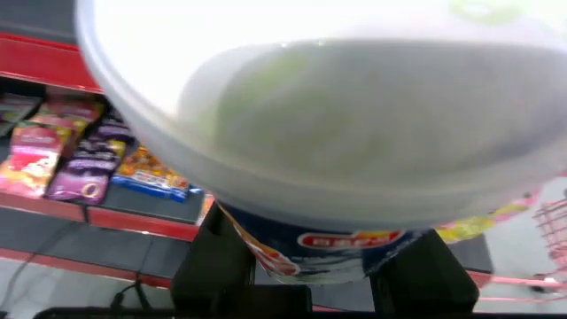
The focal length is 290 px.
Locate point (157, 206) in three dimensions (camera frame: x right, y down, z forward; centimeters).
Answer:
(-26.4, 9.3, 61.5)

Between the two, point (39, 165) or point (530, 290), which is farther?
point (530, 290)

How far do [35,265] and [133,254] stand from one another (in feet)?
1.103

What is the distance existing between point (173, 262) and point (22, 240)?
1.616 feet

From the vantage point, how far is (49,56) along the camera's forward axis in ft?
0.851

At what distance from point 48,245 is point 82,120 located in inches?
20.42

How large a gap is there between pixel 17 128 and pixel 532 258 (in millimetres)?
1710

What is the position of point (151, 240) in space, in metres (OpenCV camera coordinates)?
(-0.433, 0.262, 0.967)

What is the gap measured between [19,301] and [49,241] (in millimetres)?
196

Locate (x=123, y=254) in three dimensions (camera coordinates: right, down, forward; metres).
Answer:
(-0.514, 0.300, 0.941)

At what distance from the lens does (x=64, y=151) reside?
0.649 meters

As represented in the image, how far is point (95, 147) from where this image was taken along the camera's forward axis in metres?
0.671

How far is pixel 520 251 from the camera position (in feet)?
3.754

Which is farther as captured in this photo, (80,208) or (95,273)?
(95,273)

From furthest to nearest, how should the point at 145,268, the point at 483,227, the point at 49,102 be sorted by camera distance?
the point at 145,268
the point at 49,102
the point at 483,227

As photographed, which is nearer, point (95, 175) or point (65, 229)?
point (95, 175)

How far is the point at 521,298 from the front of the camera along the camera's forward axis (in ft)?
3.506

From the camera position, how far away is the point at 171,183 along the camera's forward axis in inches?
24.39

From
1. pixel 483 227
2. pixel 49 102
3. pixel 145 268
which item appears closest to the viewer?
pixel 483 227

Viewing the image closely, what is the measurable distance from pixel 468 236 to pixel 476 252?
0.204 ft

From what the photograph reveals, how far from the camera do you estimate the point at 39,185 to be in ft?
2.025

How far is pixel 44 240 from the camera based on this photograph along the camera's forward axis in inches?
37.03

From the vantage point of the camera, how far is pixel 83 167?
638 millimetres
